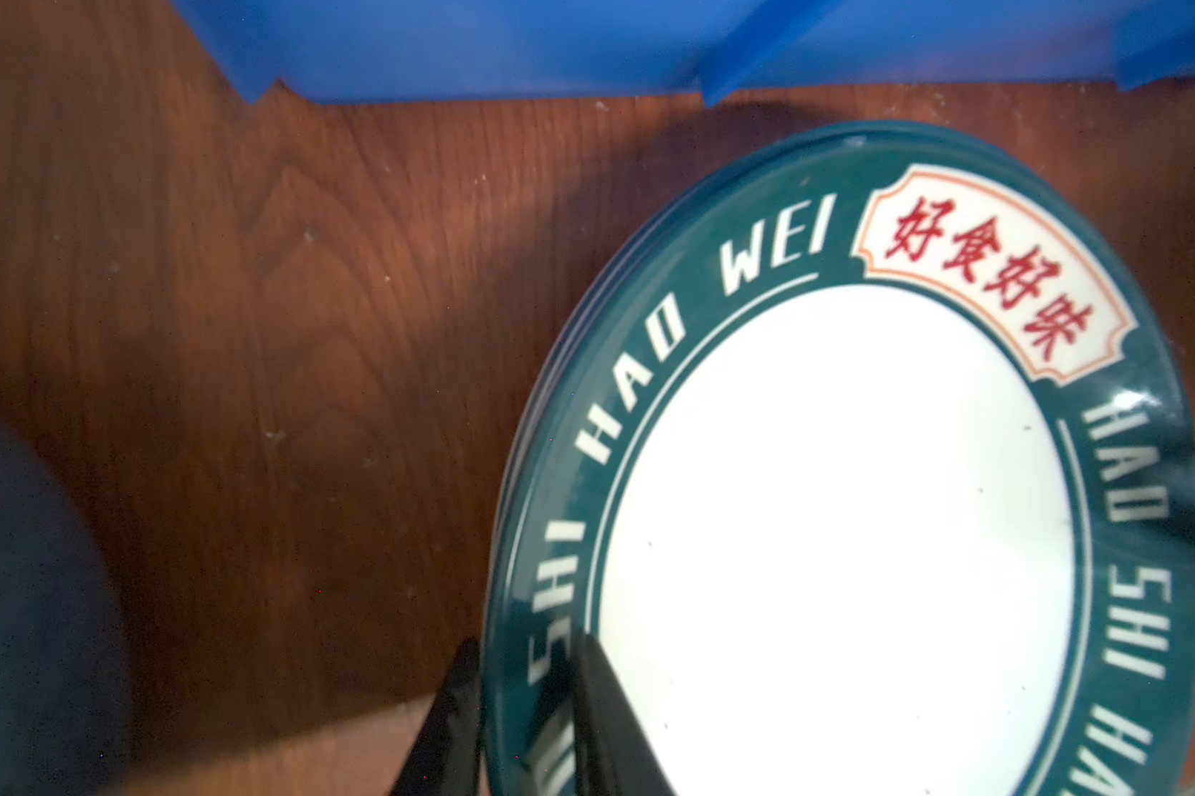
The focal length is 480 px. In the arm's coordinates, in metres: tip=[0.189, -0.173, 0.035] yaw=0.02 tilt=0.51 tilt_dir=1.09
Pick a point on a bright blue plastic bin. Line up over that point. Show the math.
Bright blue plastic bin: at (369, 18)
Going straight down, the gripper lands at: (528, 662)
Error right in the picture ≈ -0.028 m
Error up in the picture ≈ 0.107 m
Picture right, in the arm's axes = (cos(yaw), sin(yaw)) = (cos(0.02), sin(0.02)) = (1.000, 0.020)
Picture up, in the arm's axes = (-sin(yaw), cos(yaw)) = (-0.020, 1.000)
Move = error right · picture right + error up · picture up = -0.028 · (1.000, 0.020) + 0.107 · (-0.020, 1.000) = (-0.030, 0.106) m
Goal = tip + move = (0.189, -0.173) + (-0.030, 0.106) = (0.159, -0.067) m
Distance to move = √((-0.030)² + 0.106²) = 0.110 m
Lined up already (within 0.02 m)? 0.110 ≥ 0.02, so no
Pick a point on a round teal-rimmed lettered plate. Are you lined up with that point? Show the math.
Round teal-rimmed lettered plate: at (852, 489)
Going straight down, the gripper lands at: (528, 662)
Error right in the picture ≈ 0.089 m
Error up in the picture ≈ 0.024 m
Picture right, in the arm's axes = (cos(yaw), sin(yaw)) = (cos(0.02), sin(0.02)) = (1.000, 0.020)
Picture up, in the arm's axes = (-sin(yaw), cos(yaw)) = (-0.020, 1.000)
Move = error right · picture right + error up · picture up = 0.089 · (1.000, 0.020) + 0.024 · (-0.020, 1.000) = (0.089, 0.026) m
Goal = tip + move = (0.189, -0.173) + (0.089, 0.026) = (0.278, -0.147) m
Distance to move = √(0.089² + 0.026²) = 0.093 m
Lined up (within 0.02 m)? 0.093 ≥ 0.02, so no
